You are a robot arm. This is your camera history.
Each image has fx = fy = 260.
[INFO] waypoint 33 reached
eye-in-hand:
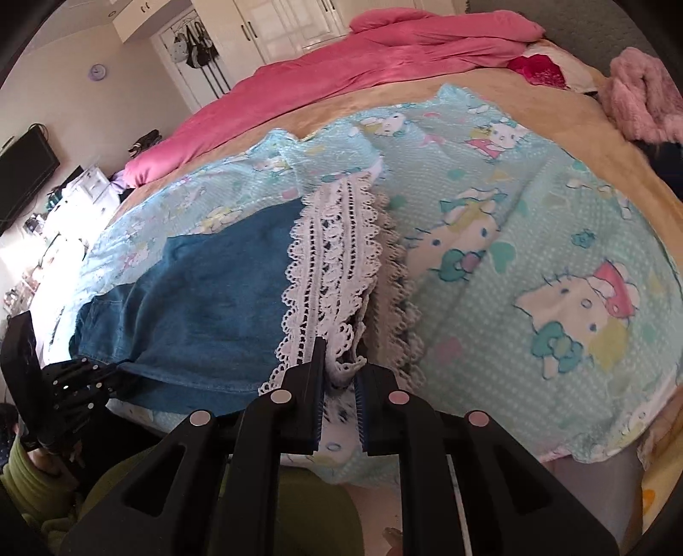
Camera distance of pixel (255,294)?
20.7 centimetres
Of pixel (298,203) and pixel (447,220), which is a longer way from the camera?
pixel (298,203)
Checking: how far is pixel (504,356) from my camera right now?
12.9 centimetres
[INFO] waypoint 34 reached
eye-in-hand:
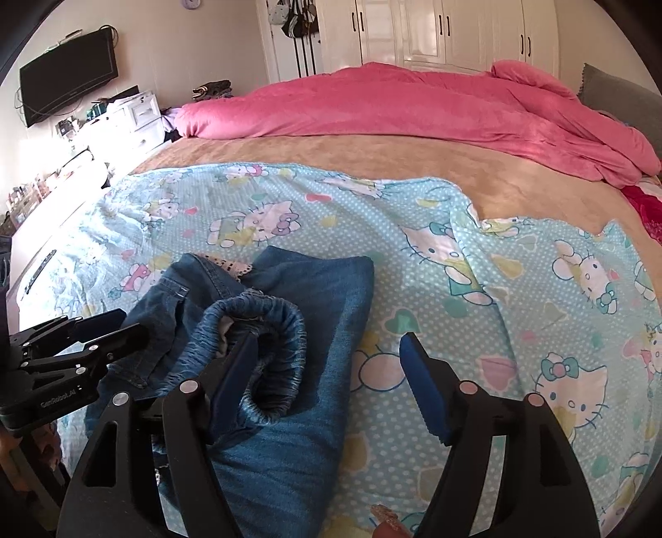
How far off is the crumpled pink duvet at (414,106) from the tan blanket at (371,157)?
22.7 centimetres
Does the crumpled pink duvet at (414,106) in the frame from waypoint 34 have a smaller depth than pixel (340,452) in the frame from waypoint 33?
no
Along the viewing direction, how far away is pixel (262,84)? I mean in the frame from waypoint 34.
252.8 centimetres
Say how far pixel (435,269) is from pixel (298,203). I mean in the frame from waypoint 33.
15.7 centimetres
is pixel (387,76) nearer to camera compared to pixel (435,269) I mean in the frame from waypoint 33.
no
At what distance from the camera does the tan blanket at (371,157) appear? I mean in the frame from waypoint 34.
42.3 centimetres
